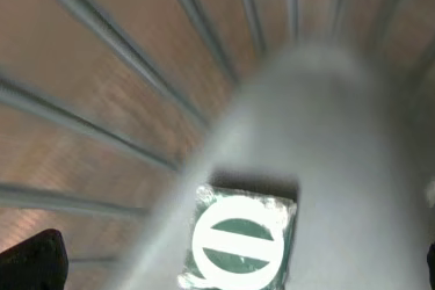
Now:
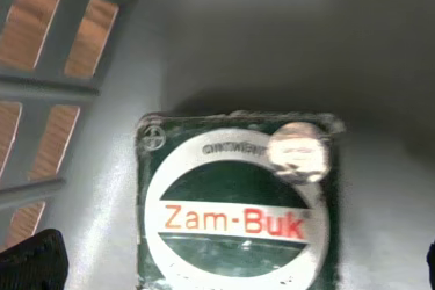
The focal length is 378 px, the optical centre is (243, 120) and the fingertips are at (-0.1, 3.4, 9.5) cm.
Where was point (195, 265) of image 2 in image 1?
[216, 264]
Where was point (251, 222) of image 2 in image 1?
[249, 241]
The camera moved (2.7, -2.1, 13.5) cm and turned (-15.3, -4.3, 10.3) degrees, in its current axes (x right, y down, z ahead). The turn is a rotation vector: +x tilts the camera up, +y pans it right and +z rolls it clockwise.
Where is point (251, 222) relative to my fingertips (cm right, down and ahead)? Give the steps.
Same point in image 1: (249, 241)
Lens distortion: small
Without the rotation = (249, 241) rotated by (15.3, 4.3, -10.3) degrees = (288, 132)
Shift in y = 132 - 222 = -90 px
Pixels from centre = 132 - 120 = 12 px
Depth = (focal length · move down - pixels from centre · move ahead) / shift = (378 · (-2.1) - 12 · 13.5) / (-90) = (-793.8 - 162) / (-90) = -955.8 / (-90) = 10.6 cm
Right of the camera = (x - centre x) · depth / focal length = (251 - 243) · 10.6 / 378 = 0.2 cm
Down from the camera = (y - centre y) · depth / focal length = (222 - 120) · 10.6 / 378 = 2.9 cm
Offset = (right, down, depth) - fingertips = (0.2, 2.9, 10.6) - (-0.1, 3.4, 9.5) = (0.3, -0.5, 1.1) cm
Between the fingers? maybe
